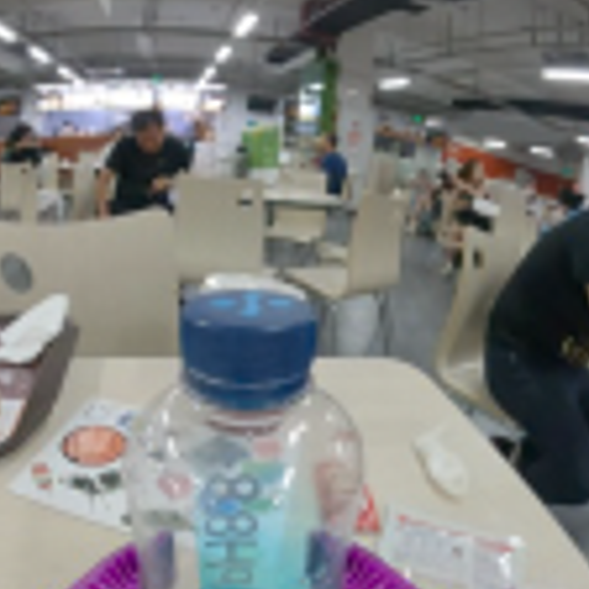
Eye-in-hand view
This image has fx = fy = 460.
From this vantage point, how far off is point (544, 144)? A rough figure will do.
=> 25 ft
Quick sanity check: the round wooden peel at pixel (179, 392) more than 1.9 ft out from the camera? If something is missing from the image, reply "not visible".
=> not visible
